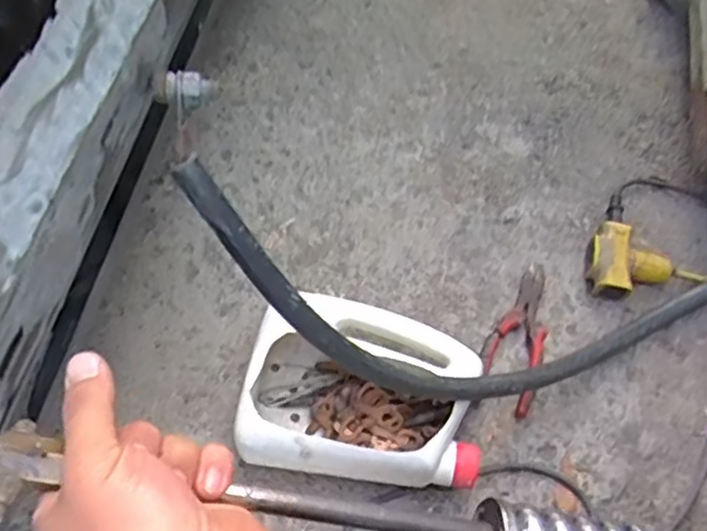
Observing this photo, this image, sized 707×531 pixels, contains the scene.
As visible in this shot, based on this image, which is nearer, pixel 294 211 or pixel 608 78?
pixel 294 211

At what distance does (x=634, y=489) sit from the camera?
692 millimetres

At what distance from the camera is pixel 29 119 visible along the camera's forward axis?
33.5cm

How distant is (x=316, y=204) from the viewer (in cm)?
85.6

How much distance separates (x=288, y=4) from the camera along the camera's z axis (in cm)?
103.0

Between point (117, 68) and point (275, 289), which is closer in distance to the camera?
point (117, 68)

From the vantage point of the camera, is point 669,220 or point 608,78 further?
point 608,78

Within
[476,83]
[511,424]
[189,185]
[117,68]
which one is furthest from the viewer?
[476,83]

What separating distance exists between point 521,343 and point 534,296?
58 millimetres

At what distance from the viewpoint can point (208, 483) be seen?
0.337m

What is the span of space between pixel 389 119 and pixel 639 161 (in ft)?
1.064

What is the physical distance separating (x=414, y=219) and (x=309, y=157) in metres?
0.161

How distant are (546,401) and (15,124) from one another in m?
0.587

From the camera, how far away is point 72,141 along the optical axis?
0.363 m

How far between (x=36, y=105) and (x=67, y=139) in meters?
0.025

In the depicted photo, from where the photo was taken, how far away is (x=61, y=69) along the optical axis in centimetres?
35.3

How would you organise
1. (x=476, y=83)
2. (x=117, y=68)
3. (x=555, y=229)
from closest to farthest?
1. (x=117, y=68)
2. (x=555, y=229)
3. (x=476, y=83)

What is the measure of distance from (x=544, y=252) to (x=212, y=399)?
41.5 centimetres

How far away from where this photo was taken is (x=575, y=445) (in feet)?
2.341

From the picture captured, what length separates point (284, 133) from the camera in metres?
0.903

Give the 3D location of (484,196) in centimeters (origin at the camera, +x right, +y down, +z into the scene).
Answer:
(16.2, -8.6, 86.0)

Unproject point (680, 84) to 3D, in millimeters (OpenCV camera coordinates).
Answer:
(442, -245, 935)

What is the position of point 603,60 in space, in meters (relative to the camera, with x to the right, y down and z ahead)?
(0.350, -0.287, 0.969)
